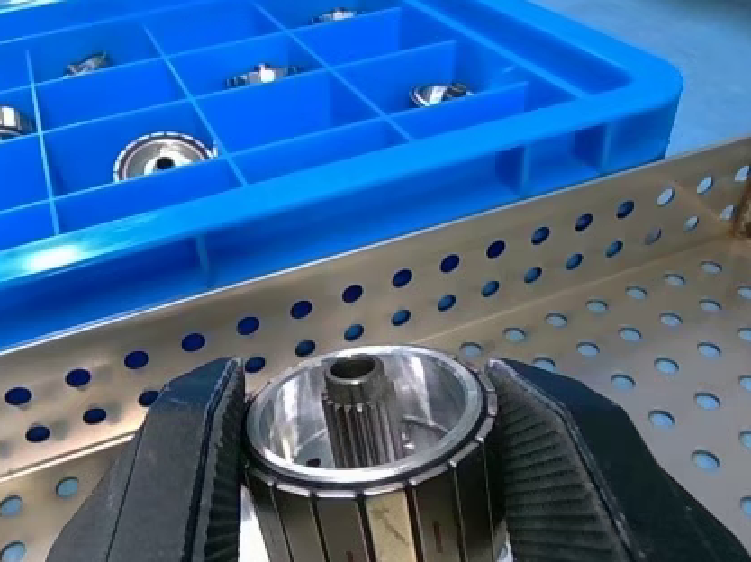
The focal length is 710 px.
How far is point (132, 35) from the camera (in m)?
0.34
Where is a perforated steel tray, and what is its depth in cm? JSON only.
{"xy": [696, 283], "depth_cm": 22.0}
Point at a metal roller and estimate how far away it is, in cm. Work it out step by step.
Position in the image: (371, 472)
Edges: (251, 490), (499, 475)
Apparent span = √((499 − 251)² + (490 − 475)²) = 248 px
True span ≈ 3.2 cm
Depth = focal length × true span ÷ apparent span = 710 × 3.2 ÷ 248 = 9.2 cm
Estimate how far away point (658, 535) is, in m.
0.06
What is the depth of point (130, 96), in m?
0.31
